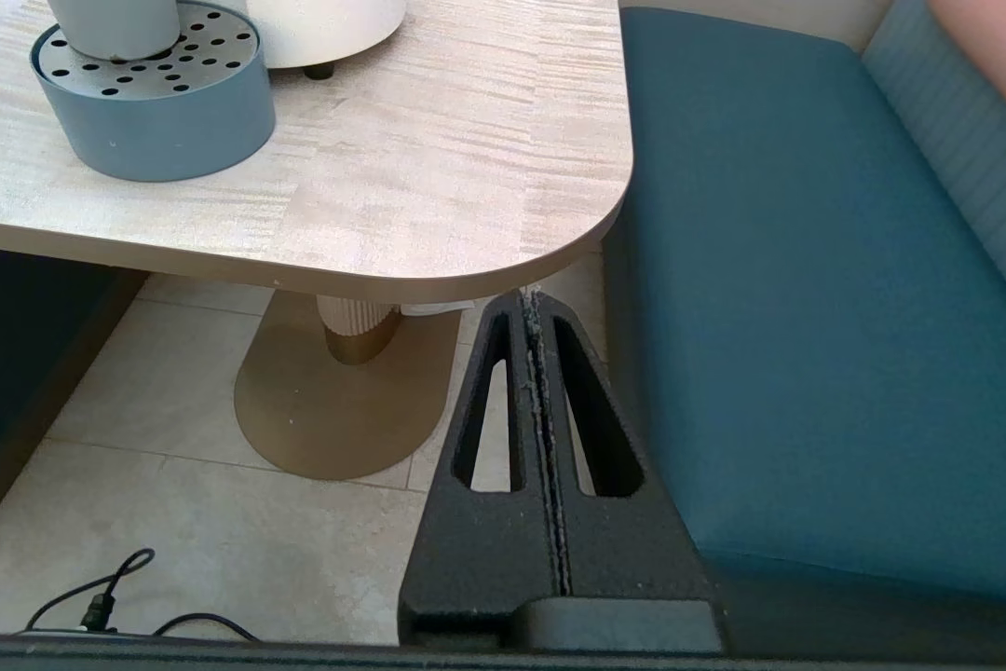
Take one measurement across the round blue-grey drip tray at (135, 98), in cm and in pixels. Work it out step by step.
Real size ≈ 11.3 cm
Edge pixels: (56, 114), (267, 74)
Size in the image = √((267 - 56)² + (114 - 74)²) = 215 px
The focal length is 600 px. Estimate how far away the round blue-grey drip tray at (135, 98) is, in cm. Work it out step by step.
Depth = focal length · real size / size in the image = 600 · 11.3 / 215 = 31.5 cm
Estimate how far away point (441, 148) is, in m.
0.394
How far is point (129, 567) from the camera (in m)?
0.885
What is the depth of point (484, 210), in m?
0.356
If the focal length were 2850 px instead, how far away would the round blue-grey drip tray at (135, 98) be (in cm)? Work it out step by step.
Depth = focal length · real size / size in the image = 2850 · 11.3 / 215 = 149.8 cm
